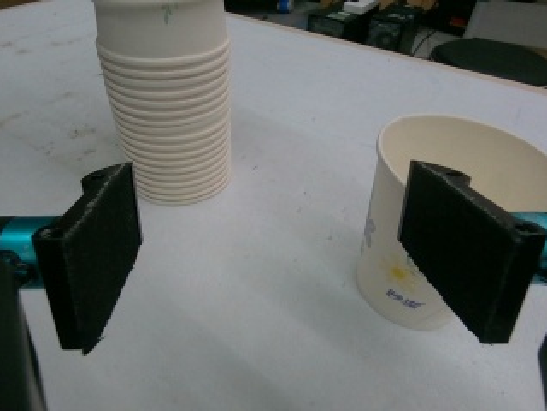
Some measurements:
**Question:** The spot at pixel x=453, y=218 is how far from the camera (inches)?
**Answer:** 3.6 inches

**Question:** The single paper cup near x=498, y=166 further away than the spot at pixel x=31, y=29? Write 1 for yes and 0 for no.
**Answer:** 0

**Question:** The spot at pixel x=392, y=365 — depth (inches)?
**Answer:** 6.7 inches

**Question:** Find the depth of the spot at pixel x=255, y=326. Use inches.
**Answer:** 7.0 inches

